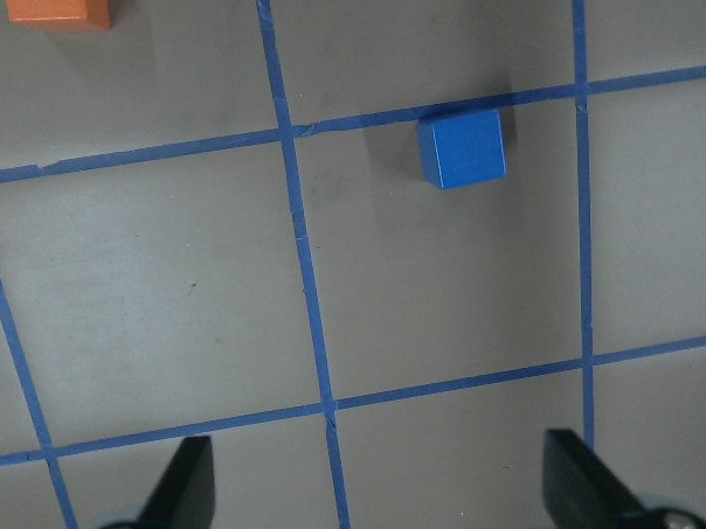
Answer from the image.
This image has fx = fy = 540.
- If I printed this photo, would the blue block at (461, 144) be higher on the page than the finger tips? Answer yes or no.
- Yes.
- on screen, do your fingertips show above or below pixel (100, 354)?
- Below.
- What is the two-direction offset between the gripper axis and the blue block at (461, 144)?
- Right: 7.7 centimetres and up: 11.1 centimetres.
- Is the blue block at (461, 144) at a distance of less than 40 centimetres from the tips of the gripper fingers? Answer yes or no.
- Yes.
